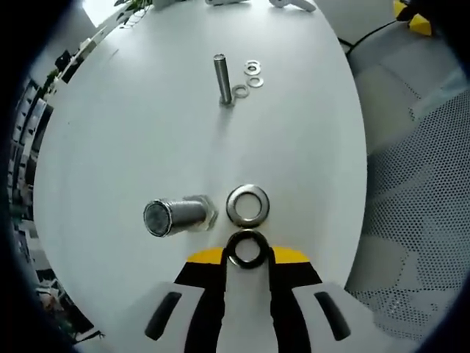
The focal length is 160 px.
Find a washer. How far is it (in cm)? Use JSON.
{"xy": [250, 189], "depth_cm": 13.4}
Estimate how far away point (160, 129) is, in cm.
15.3
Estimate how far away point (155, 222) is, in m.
0.06
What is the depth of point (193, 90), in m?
0.16
